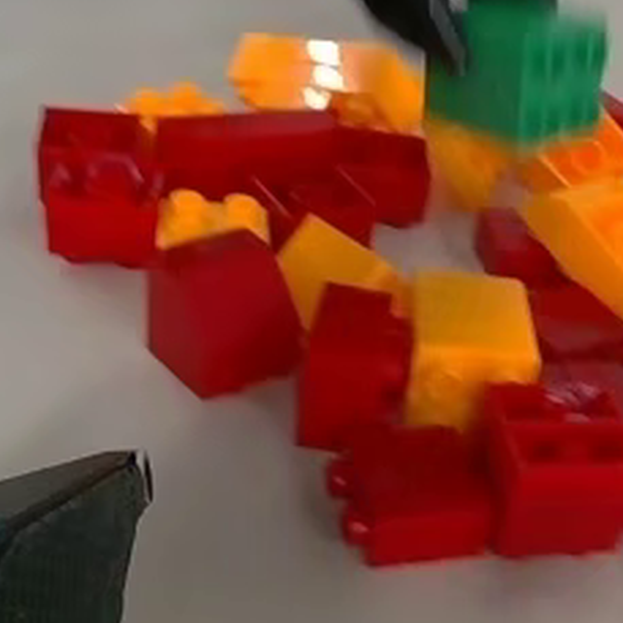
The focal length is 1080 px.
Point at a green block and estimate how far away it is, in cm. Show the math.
Location: (529, 85)
Edge pixels: (508, 139), (525, 1)
Size in pixels = sqrt((525 - 508)^2 + (139 - 1)^2) = 139 px
True size: about 3.5 cm
Depth = focal length * true size / size in pixels = 1080 * 3.5 / 139 = 27.2 cm
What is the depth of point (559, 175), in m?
0.34
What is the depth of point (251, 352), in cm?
27.6
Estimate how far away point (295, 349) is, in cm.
28.5
